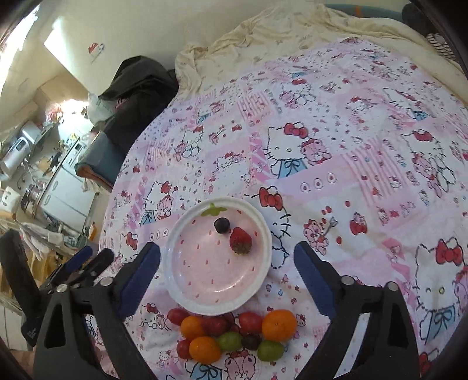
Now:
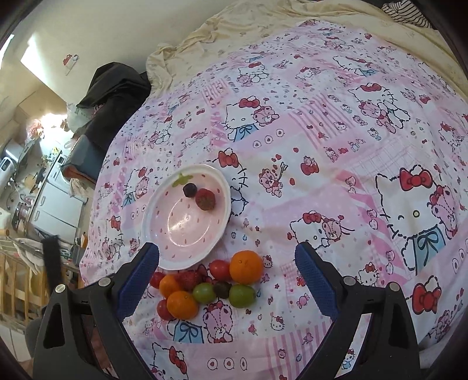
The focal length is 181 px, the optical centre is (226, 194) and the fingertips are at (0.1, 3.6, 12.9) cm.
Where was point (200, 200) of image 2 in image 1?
[236, 245]
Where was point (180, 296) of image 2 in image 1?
[205, 344]
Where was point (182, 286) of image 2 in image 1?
[207, 332]
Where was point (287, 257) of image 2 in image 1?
[322, 320]
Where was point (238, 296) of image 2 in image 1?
[267, 352]
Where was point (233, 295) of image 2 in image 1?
[262, 350]
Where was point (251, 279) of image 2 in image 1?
[282, 339]
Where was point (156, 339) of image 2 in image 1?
[171, 372]
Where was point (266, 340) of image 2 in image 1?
out of view
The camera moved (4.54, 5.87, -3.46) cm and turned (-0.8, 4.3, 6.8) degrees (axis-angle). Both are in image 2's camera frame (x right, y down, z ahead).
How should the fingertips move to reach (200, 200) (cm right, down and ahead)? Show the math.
In image 1: (236, 245)
Lens distortion: small
Without the rotation = (236, 245) rotated by (0.8, -4.3, -6.8) degrees = (228, 241)
Parallax in y = 241 - 200 = 41 px
Pixels from centre = 241 - 194 = 47 px
Depth = (focal length * move down - pixels from centre * move ahead) / parallax = (181 * 5.87 - 47 * (-3.46)) / 41 = (1062.47 - (-162.62)) / 41 = 1225.09 / 41 = 29.9 cm
Right of the camera = (x - centre x) * depth / focal length = (200 - 226) * 29.9 / 181 = -4.3 cm
Down from the camera = (y - centre y) * depth / focal length = (200 - 194) * 29.9 / 181 = 1.0 cm
From the fingertips = (right, down, depth) - fingertips = (-4.3, 1.0, 29.9) - (0.1, 3.6, 12.9) = (-4.4, -2.6, 17.0) cm
If I closed now, would that point be between the fingertips? no
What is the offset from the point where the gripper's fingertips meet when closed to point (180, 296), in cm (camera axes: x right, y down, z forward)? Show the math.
In image 1: (205, 344)
Lens distortion: too large to triangulate
Estimated depth ≈ 21.2 cm
Right of the camera ≈ -6.3 cm
Down from the camera ≈ 14.0 cm
From the fingertips = (right, down, depth) - fingertips = (-6.3, 14.0, 21.2) - (0.1, 3.6, 12.9) = (-6.4, 10.4, 8.3) cm
If I closed now, would that point be between the fingertips? no
